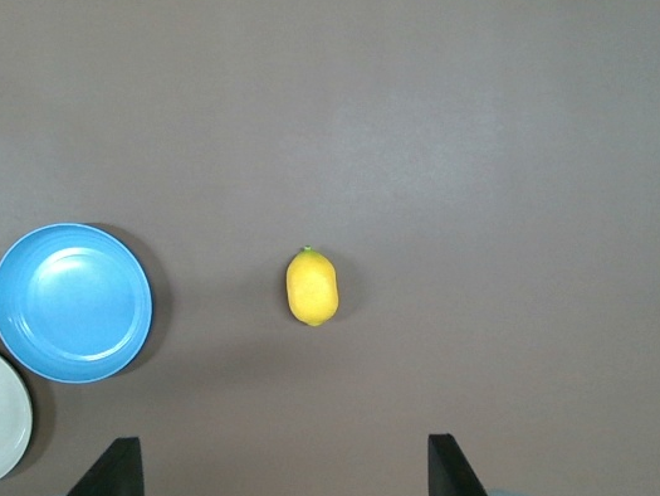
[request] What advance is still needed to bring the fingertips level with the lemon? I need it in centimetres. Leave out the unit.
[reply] 39.2
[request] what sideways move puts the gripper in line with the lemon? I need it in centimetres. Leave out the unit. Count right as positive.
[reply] 0.7
